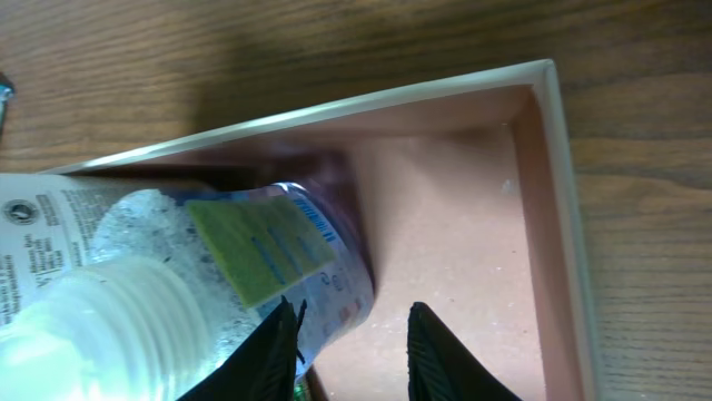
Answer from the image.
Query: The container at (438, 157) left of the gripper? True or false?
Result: false
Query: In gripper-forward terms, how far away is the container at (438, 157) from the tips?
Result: 0.09m ahead.
